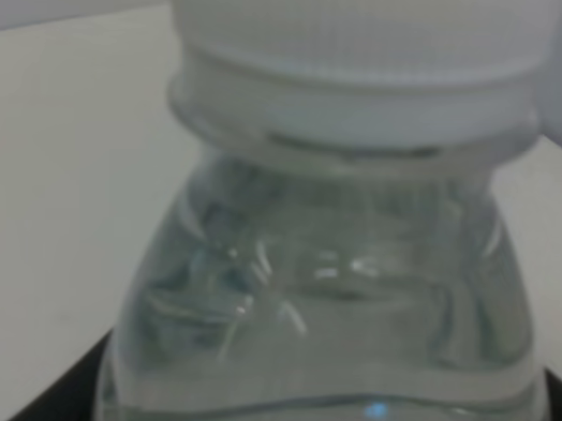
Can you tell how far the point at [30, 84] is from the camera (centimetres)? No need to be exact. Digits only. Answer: 38
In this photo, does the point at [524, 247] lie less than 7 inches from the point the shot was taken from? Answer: No
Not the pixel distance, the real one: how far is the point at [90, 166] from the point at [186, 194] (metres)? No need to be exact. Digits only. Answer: 0.05
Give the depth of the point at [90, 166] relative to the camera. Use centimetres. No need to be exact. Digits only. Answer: 32
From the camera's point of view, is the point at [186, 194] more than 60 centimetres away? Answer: No
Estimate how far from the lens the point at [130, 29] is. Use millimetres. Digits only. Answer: 436
